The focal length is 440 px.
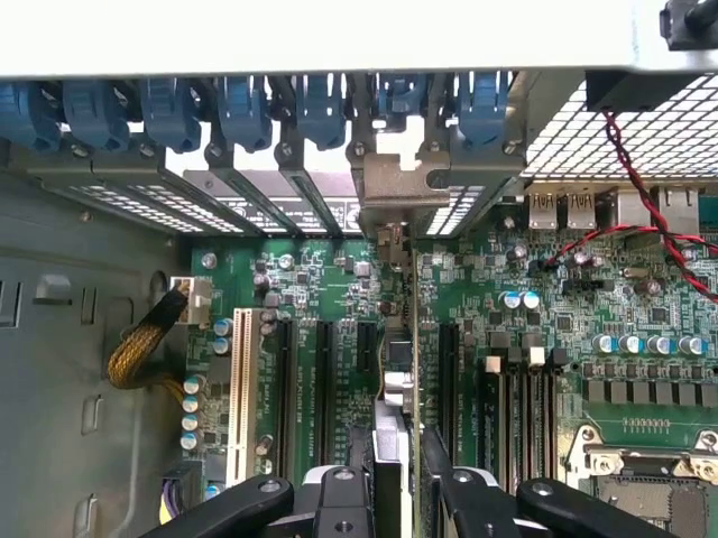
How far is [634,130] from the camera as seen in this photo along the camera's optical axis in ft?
0.454

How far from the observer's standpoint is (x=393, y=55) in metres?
0.080

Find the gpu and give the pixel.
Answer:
(414,337)

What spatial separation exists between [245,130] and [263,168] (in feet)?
0.058

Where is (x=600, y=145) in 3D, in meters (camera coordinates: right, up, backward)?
(0.085, 0.045, -0.153)

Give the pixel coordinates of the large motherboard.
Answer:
(327, 281)

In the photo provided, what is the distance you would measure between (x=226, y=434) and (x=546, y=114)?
202mm

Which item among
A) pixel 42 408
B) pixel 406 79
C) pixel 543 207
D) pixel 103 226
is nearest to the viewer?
pixel 406 79

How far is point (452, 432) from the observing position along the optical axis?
21.6 cm

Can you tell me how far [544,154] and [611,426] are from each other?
0.461 ft

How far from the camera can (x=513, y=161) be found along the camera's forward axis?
4.68 inches

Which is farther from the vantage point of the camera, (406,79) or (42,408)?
(42,408)

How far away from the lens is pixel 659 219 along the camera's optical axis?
11.3cm

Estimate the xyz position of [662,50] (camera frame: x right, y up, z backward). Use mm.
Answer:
(55, 40, -78)

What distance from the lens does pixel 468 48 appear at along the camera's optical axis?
7.9 cm

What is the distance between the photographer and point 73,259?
159 mm

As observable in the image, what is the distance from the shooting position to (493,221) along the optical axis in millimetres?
226

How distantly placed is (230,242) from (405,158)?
0.463ft
